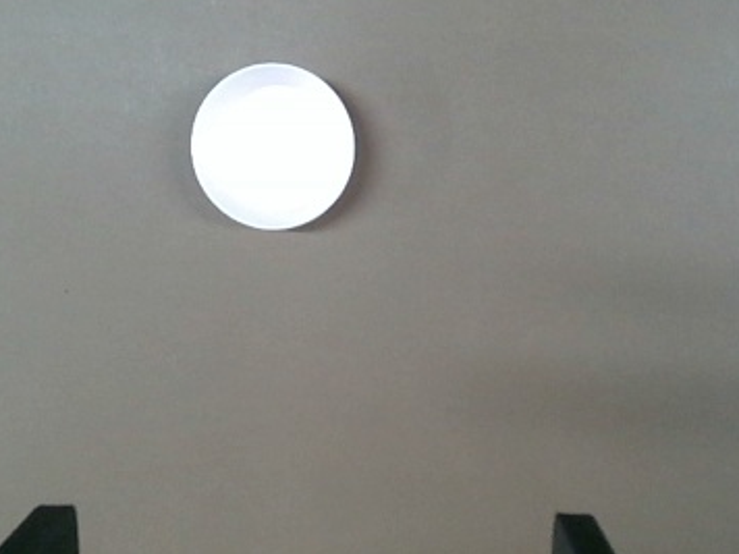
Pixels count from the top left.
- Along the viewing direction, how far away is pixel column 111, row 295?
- around 64.8 cm
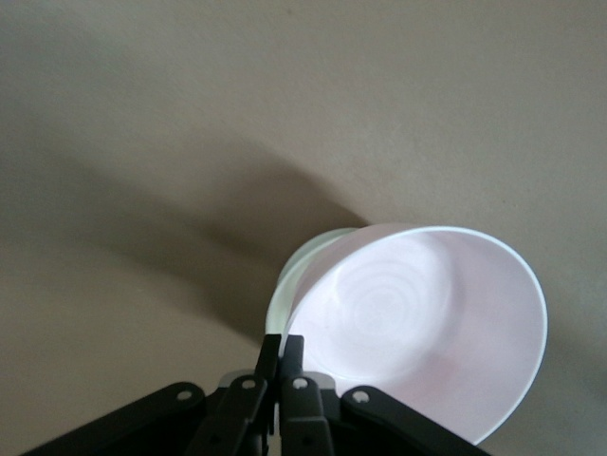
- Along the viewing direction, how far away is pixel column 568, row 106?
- around 25.0 cm
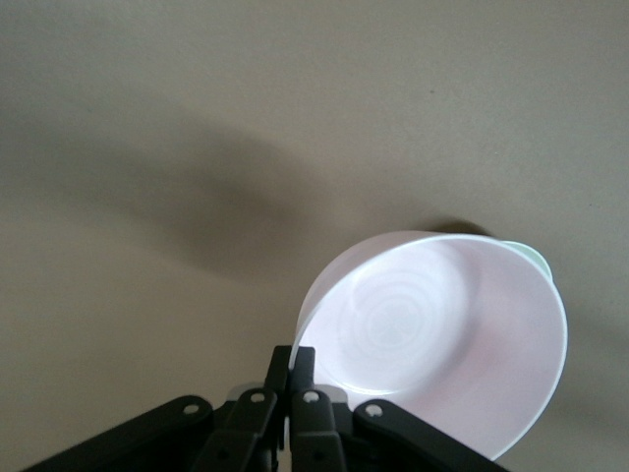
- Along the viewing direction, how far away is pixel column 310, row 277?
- around 35.2 cm
